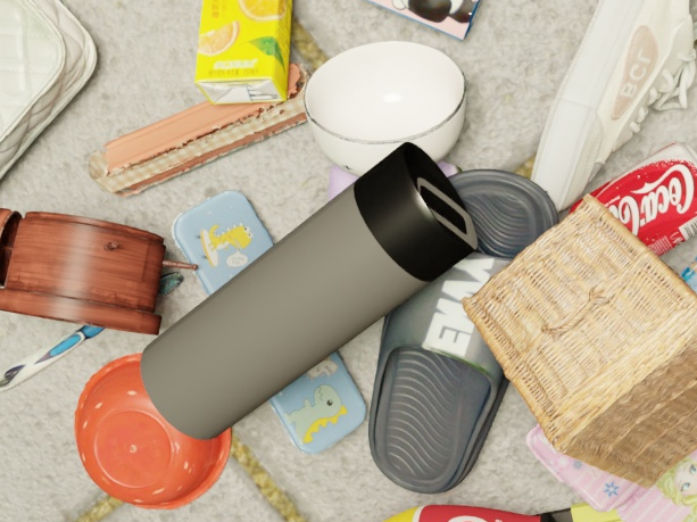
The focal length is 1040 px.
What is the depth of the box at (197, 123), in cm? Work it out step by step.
Edge pixels: (91, 177), (303, 86)
Physical size parallel to the image plane ≈ 17.5 cm
Size in pixels = √((303 - 91)² + (177 - 86)²) = 231 px
Distance = focal length × physical size / size in pixels = 1040 × 17.5 / 231 = 78.8 cm
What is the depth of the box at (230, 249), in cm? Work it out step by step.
Edge pixels: (201, 202), (341, 440)
Physical size parallel to the image plane ≈ 20.7 cm
Size in pixels = √((341 - 201)² + (440 - 202)²) = 276 px
Distance = focal length × physical size / size in pixels = 1040 × 20.7 / 276 = 78.0 cm
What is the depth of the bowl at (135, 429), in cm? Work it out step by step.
Edge pixels: (85, 384), (209, 488)
Physical size parallel to the image plane ≈ 12.6 cm
Size in pixels = √((209 - 85)² + (488 - 384)²) = 162 px
Distance = focal length × physical size / size in pixels = 1040 × 12.6 / 162 = 80.9 cm
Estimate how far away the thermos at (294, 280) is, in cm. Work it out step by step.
Edge pixels: (158, 411), (452, 183)
Physical size parallel to the image plane ≈ 24.9 cm
Size in pixels = √((452 - 158)² + (411 - 183)²) = 372 px
Distance = focal length × physical size / size in pixels = 1040 × 24.9 / 372 = 69.6 cm
